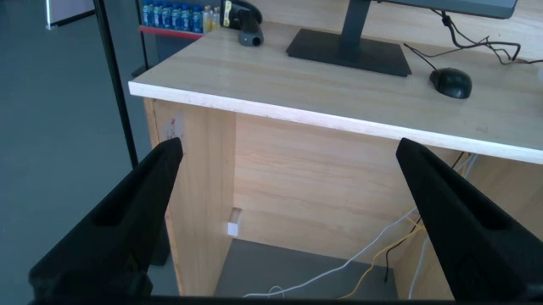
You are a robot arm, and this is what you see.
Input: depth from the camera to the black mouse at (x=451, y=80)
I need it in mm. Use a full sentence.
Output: Seen from the camera, the black mouse at (x=451, y=80) lies at a depth of 437 millimeters.
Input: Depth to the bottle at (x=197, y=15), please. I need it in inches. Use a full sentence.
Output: Looking through the camera, the bottle at (x=197, y=15) is about 52.8 inches away.
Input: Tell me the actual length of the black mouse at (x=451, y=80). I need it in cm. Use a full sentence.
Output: At its longest, the black mouse at (x=451, y=80) measures roughly 6.5 centimeters.
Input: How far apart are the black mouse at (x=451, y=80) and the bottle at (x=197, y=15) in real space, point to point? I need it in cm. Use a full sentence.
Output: Taking depth into account, the black mouse at (x=451, y=80) and the bottle at (x=197, y=15) are 124.2 centimeters apart.
